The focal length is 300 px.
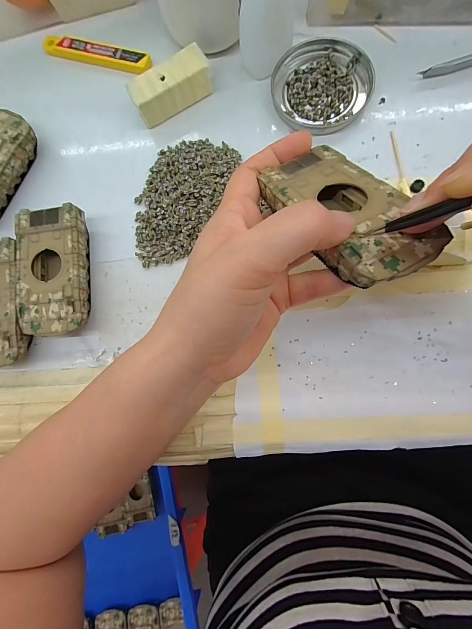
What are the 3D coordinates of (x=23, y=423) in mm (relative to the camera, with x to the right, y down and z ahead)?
(-164, 84, 229)

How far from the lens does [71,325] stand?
0.221 m

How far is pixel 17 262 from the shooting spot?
228 mm

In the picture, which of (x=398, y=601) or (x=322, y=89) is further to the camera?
(x=322, y=89)

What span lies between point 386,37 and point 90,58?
0.842 feet

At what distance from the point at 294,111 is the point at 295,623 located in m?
0.356

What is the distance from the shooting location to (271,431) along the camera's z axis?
0.707ft

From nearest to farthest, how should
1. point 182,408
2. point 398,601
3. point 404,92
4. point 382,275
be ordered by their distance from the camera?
point 382,275
point 182,408
point 398,601
point 404,92

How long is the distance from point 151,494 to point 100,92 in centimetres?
53.6

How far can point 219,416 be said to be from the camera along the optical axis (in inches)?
8.59

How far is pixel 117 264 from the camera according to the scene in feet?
0.803

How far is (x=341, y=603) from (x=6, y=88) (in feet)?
1.579

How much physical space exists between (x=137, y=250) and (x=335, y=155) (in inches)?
6.35

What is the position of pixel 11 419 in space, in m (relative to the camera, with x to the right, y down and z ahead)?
(-0.172, 0.080, 0.228)

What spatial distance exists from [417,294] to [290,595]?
0.221 meters

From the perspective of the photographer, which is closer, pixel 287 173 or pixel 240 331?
pixel 240 331

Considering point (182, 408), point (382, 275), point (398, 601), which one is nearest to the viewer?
point (382, 275)

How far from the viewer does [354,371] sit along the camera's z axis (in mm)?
216

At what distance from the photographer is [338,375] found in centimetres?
21.7

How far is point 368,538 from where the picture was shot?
0.263 metres

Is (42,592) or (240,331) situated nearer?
(240,331)

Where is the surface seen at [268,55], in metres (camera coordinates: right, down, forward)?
(0.025, -0.204, 0.234)

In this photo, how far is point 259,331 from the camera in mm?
163
